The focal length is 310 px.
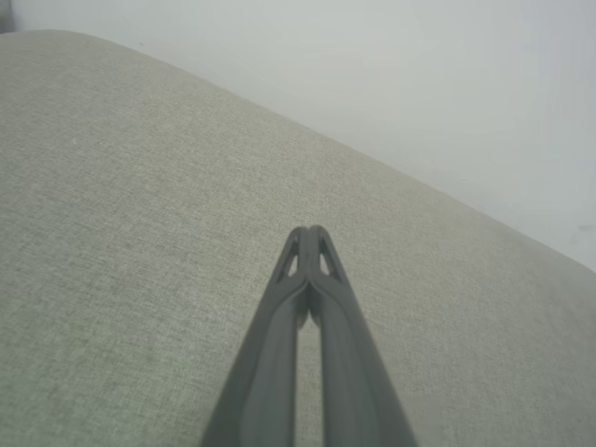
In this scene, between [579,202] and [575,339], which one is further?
[579,202]

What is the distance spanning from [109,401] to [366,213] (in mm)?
259

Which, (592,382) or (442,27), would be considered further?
(442,27)

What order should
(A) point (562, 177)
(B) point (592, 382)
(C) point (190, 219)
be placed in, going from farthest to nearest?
(A) point (562, 177)
(B) point (592, 382)
(C) point (190, 219)

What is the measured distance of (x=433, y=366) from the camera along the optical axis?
8.79 inches

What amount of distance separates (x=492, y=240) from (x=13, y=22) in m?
1.016

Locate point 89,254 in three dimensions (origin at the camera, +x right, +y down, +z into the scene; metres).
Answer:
(-0.123, 0.018, 0.187)

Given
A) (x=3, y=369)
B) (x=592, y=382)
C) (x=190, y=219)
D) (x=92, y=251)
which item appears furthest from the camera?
(x=592, y=382)

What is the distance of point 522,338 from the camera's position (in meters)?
0.280

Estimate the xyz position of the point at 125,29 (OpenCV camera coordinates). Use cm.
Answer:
(-34.7, -39.0, 60.9)

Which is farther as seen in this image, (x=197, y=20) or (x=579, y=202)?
(x=579, y=202)

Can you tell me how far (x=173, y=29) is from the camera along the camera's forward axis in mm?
592

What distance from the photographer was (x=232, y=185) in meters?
0.274

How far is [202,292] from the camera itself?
19.7cm

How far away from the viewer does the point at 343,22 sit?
534mm

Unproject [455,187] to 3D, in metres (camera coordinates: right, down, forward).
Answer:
(0.373, -0.085, 0.697)

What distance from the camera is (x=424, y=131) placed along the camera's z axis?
63.0 centimetres

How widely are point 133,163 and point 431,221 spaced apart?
1.078 feet

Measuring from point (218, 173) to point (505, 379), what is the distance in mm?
302

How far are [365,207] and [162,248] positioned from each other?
0.692 feet

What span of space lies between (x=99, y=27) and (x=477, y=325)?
0.827m

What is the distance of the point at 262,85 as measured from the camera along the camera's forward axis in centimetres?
62.8

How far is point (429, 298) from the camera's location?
26.9 cm
